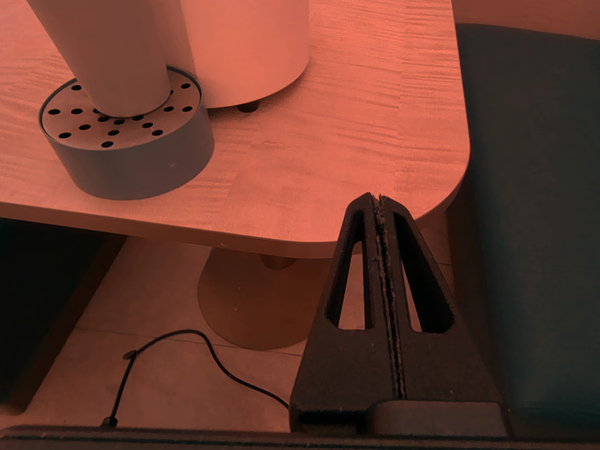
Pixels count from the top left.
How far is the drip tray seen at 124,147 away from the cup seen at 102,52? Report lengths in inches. Somewhere around 2.4 inches.
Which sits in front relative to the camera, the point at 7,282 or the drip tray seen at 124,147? The drip tray seen at 124,147 is nearer the lens.
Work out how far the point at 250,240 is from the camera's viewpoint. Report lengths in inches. 11.5 inches or so.
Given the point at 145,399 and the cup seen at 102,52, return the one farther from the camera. It's the point at 145,399.
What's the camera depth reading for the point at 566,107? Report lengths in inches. 32.0 inches, roughly.
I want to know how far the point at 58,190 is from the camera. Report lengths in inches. Maybe 13.3 inches.
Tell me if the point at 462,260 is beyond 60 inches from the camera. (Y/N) N
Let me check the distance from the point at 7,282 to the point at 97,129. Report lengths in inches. Roughly 23.6 inches.
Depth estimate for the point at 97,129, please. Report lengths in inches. About 11.9 inches from the camera.
